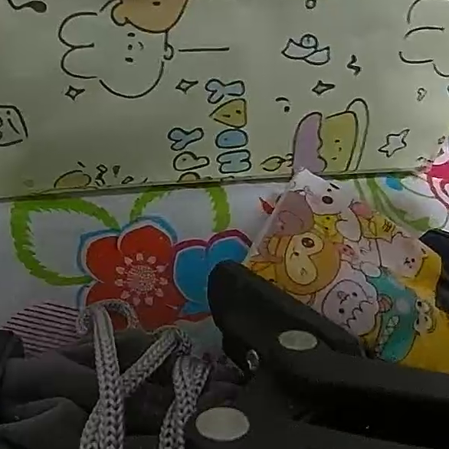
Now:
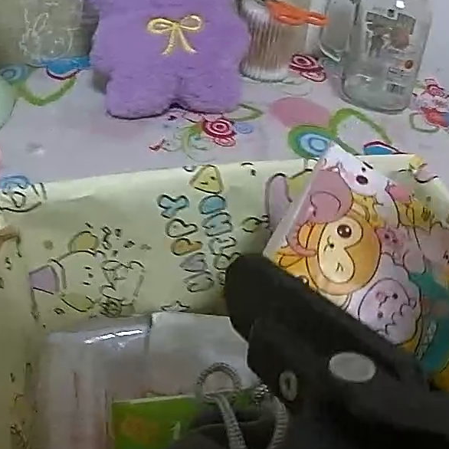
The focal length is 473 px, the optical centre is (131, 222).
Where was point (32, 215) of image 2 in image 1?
out of view
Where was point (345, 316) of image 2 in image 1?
on the gripper
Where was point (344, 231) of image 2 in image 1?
moved
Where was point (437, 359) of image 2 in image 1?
on the gripper
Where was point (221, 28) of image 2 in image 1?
out of view
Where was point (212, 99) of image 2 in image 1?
out of view
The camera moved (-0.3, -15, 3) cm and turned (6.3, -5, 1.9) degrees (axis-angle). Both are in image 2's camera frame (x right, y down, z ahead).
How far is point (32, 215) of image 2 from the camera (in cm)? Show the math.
In image 1: out of view, so can't triangulate
Depth by eye ≈ 17.7 cm
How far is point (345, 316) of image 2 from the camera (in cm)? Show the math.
In image 1: it moves with the camera, so can't triangulate
Depth by eye ≈ 7.5 cm
